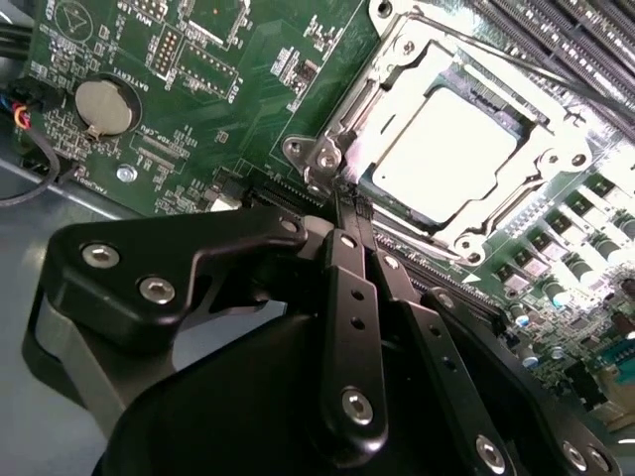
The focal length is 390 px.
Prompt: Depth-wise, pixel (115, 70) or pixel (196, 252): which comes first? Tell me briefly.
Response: It's pixel (196, 252).

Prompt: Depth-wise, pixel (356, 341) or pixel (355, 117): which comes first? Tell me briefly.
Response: It's pixel (356, 341).

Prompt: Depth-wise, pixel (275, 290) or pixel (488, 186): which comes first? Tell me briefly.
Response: It's pixel (275, 290).

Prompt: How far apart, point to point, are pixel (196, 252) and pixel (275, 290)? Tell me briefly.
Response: That's roughly 3.0 cm.

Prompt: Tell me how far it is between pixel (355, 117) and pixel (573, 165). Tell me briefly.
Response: Roughly 8.8 cm in a straight line.

